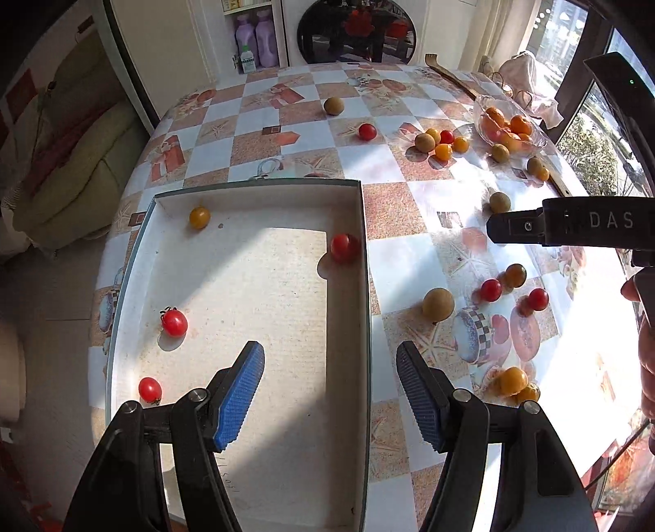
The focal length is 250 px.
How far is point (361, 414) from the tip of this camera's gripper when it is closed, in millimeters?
73

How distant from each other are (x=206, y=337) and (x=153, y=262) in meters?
0.108

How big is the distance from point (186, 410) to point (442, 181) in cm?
29.6

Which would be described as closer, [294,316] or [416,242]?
[294,316]

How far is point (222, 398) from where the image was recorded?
0.073 meters

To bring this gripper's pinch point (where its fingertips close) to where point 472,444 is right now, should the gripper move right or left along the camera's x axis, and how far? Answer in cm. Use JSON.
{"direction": "right", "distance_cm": 3.9}

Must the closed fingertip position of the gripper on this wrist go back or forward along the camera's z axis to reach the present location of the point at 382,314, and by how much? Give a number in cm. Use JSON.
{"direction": "forward", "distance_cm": 6.5}

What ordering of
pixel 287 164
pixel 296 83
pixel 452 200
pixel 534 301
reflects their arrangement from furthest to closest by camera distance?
pixel 296 83 > pixel 287 164 > pixel 452 200 > pixel 534 301

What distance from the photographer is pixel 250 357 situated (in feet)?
0.327

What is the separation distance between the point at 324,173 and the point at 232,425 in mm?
246

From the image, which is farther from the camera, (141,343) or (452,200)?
(452,200)

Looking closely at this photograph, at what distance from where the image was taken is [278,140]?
0.914 ft

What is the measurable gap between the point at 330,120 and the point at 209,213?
8.10 inches

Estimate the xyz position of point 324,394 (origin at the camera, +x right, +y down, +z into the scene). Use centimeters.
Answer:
(-0.4, 8.3, 17.1)

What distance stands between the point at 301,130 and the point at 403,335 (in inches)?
10.77

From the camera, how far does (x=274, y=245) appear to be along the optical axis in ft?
0.713

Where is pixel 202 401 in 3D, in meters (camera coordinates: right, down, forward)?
(-0.042, 0.040, 0.069)

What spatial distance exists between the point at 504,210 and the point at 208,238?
1.011ft

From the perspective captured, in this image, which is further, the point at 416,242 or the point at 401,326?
the point at 416,242

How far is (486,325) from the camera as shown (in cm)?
18.8

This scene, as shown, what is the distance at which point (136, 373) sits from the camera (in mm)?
171

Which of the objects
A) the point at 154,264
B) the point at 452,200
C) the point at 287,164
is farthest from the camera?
the point at 287,164

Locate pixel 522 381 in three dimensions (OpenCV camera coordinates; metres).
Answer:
(0.157, 0.083, 0.149)

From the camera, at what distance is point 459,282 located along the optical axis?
20.4cm

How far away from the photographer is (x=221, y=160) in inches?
10.62

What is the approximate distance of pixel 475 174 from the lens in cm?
25.5

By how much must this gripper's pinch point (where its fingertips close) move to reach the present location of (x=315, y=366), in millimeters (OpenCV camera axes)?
(-11, 29, 48)
